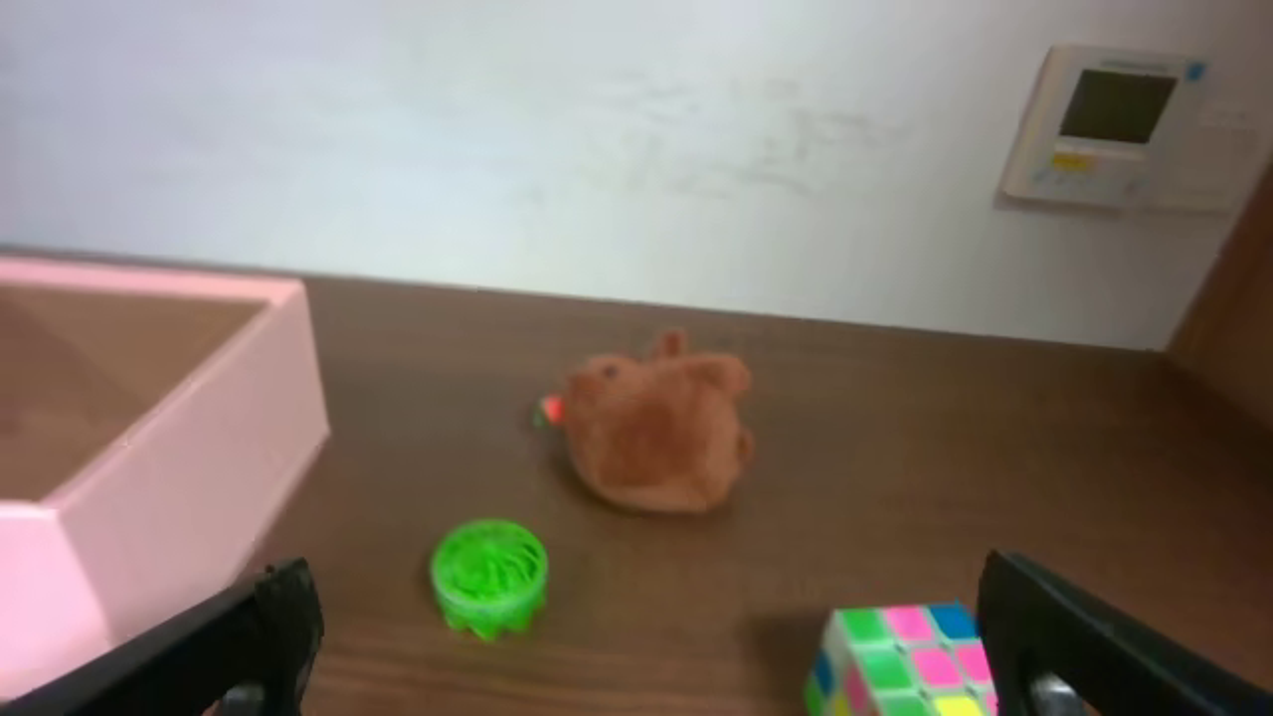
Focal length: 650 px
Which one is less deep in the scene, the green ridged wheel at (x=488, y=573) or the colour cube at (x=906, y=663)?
The colour cube
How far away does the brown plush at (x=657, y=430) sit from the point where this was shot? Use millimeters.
345 mm
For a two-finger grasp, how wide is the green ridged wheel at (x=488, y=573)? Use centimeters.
5.3 cm
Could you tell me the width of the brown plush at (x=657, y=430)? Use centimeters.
10.3 cm
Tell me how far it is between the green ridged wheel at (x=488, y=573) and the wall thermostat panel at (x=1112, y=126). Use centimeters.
59.5 cm
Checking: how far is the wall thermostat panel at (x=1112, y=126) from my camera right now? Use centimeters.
52.9 cm
